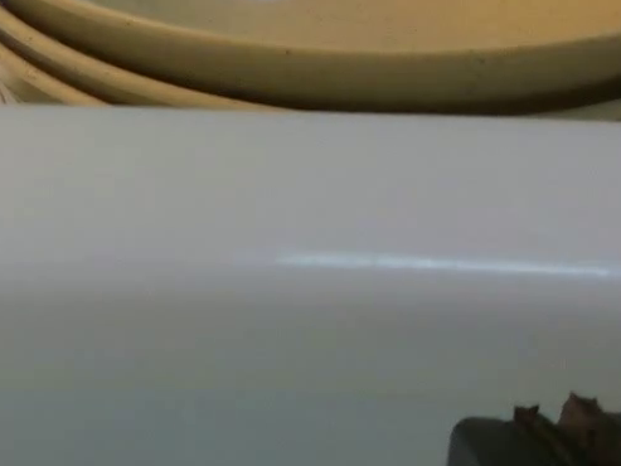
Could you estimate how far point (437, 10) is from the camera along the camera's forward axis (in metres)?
0.354

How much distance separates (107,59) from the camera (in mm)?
248

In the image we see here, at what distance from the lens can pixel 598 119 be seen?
0.261 meters

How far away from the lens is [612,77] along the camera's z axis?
0.847 feet

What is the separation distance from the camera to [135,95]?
0.813 feet

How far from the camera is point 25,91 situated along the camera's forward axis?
0.871ft

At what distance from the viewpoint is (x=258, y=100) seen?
246 mm

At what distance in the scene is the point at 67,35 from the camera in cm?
24.7

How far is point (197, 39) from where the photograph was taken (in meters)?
0.236
